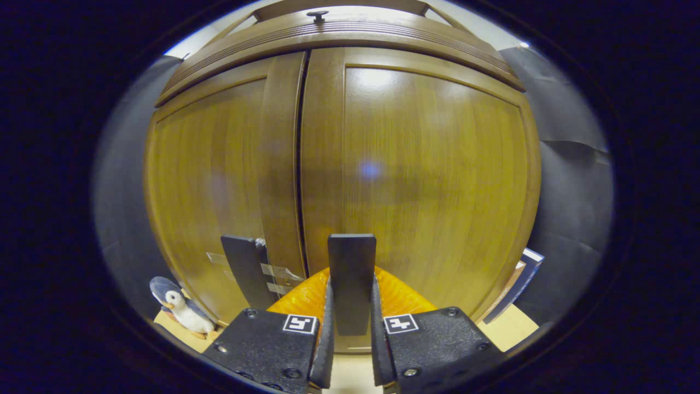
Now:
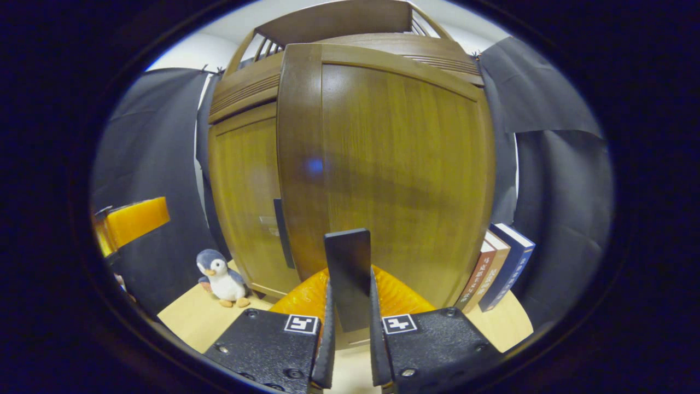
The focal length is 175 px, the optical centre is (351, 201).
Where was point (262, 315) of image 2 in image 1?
on the gripper
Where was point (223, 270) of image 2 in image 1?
[181, 303]
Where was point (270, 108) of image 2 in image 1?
[233, 67]
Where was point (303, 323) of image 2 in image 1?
on the gripper
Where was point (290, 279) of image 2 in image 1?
hidden
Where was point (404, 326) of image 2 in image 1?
on the gripper
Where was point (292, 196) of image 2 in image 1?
moved
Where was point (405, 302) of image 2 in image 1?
on the gripper
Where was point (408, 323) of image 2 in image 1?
on the gripper
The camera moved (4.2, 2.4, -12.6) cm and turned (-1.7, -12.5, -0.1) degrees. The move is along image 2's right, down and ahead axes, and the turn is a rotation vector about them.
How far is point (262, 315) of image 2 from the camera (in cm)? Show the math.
In image 1: it moves with the camera, so can't triangulate
Depth by eye ~ 5.9 cm
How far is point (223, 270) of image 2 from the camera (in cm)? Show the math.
In image 1: (181, 303)
Lens distortion: too large to triangulate
Depth by eye ~ 39.0 cm
